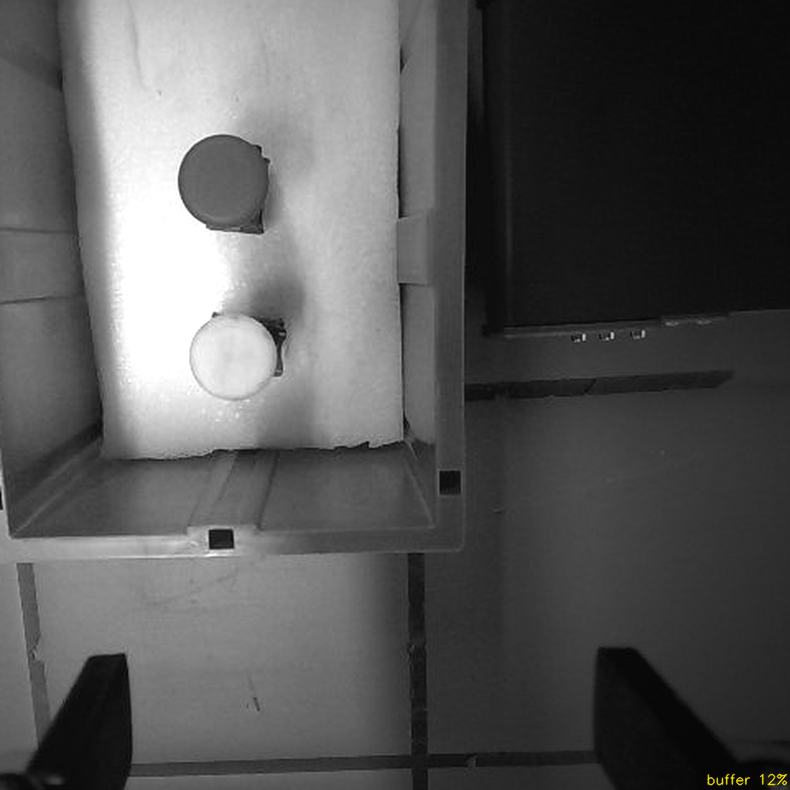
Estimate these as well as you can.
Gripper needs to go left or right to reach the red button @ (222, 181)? left
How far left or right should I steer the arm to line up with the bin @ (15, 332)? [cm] left: 13.9
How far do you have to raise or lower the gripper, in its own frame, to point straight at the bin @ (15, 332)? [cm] up: 6.6
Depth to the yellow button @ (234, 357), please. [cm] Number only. 33.9
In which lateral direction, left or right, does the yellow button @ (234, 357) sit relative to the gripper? left
